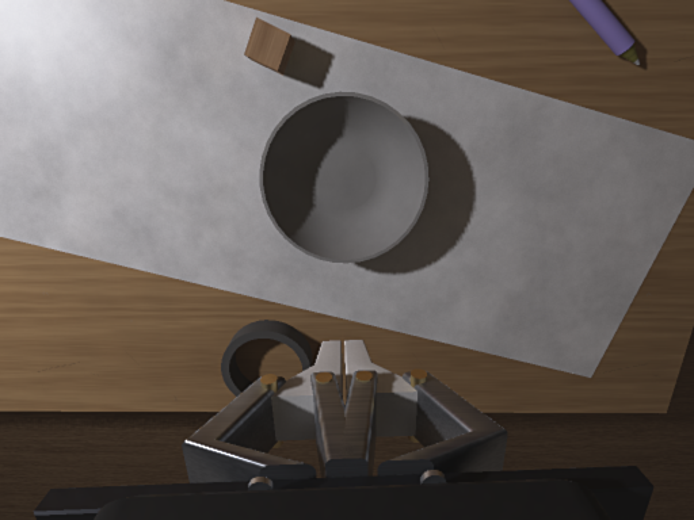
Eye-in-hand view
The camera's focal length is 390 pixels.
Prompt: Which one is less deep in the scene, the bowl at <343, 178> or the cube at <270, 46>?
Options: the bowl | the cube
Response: the cube

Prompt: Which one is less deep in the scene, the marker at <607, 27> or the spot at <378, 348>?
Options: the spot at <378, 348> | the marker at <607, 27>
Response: the marker at <607, 27>

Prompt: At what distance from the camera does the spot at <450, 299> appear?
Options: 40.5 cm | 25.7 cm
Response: 40.5 cm

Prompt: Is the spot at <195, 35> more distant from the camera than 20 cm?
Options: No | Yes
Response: Yes

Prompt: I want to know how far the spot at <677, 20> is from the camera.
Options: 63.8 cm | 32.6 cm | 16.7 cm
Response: 32.6 cm

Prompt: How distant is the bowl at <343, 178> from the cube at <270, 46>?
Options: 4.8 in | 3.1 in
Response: 4.8 in

